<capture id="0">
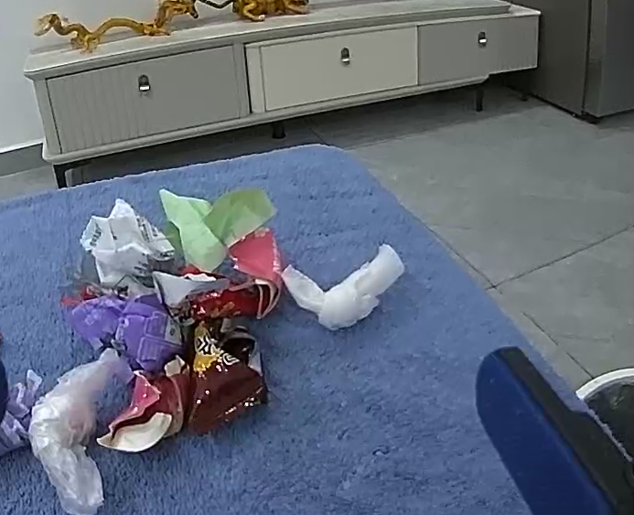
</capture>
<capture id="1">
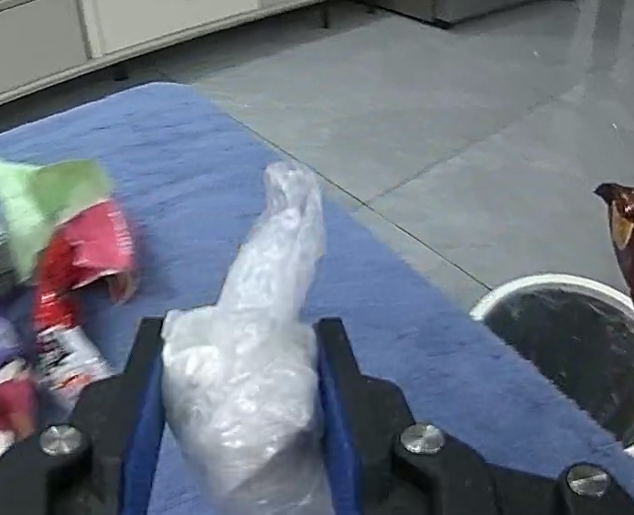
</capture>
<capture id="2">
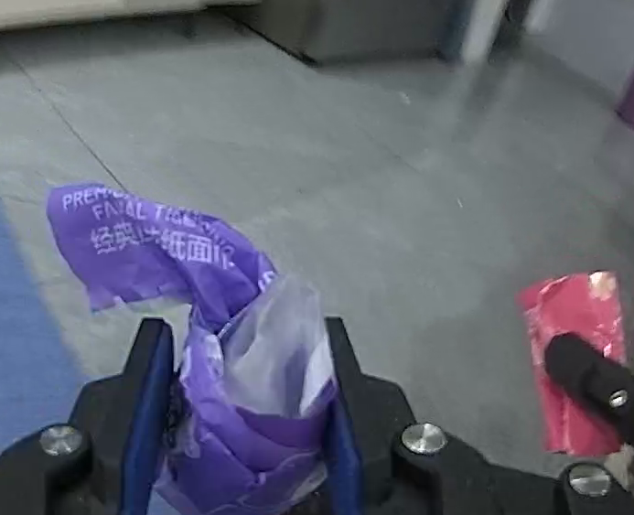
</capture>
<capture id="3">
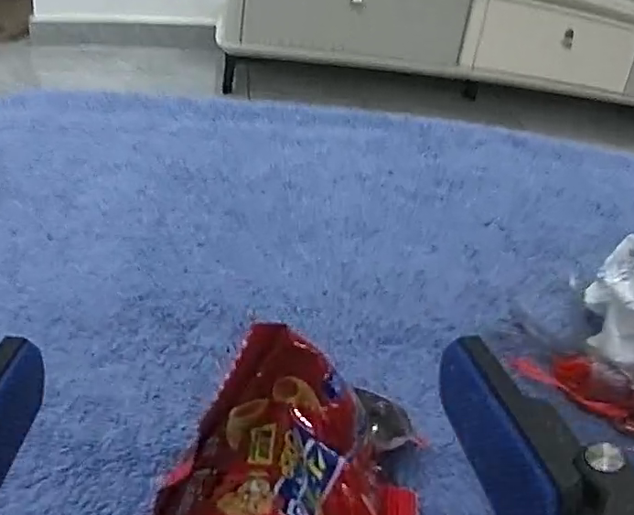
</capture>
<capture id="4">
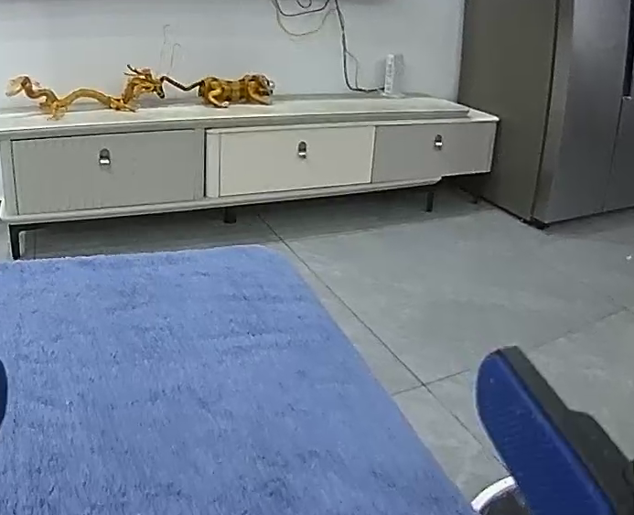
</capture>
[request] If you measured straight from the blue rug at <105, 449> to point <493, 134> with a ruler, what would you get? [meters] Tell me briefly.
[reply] The blue rug at <105, 449> and point <493, 134> are 2.10 m apart.
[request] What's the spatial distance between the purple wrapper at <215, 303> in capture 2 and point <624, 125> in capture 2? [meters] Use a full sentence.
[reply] A straight line from the purple wrapper at <215, 303> in capture 2 to point <624, 125> in capture 2 would be 3.35 m long.
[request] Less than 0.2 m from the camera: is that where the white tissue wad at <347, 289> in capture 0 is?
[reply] no
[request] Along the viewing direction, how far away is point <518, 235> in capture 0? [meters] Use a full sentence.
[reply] The z-distance from the camera to point <518, 235> in capture 0 is 1.32 m.
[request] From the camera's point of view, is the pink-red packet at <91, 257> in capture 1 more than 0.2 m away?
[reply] yes
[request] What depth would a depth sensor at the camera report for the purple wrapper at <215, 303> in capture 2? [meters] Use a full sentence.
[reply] Seen from the camera, the purple wrapper at <215, 303> in capture 2 lies at a depth of 0.12 m.
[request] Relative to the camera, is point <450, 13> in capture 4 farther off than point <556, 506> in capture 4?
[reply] yes
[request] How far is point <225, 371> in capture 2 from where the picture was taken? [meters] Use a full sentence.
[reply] The distance between the camera and point <225, 371> in capture 2 comes out to 0.10 m.
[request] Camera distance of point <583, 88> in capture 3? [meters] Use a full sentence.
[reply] The distance from the camera to point <583, 88> in capture 3 is 1.52 m.
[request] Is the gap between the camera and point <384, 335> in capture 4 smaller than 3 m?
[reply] yes
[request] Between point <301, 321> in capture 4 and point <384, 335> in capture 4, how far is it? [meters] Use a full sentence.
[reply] In the real scene, point <384, 335> in capture 4 and point <301, 321> in capture 4 are separated by 0.88 m, point to point.
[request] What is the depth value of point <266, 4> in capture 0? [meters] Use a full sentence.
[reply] The distance between the camera and point <266, 4> in capture 0 comes out to 1.66 m.
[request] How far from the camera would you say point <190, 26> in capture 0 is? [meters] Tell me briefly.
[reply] The camera depth at point <190, 26> in capture 0 is 1.59 m.
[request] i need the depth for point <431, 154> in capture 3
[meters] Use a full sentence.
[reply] The distance from the camera to point <431, 154> in capture 3 is 0.33 m.
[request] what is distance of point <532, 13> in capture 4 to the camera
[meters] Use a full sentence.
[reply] The camera is separated from point <532, 13> in capture 4 by 1.86 m.
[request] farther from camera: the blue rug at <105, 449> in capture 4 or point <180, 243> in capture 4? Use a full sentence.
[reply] Between the blue rug at <105, 449> in capture 4 and point <180, 243> in capture 4, the one lying at greater depth is point <180, 243> in capture 4.
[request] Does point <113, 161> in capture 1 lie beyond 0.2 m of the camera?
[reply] yes
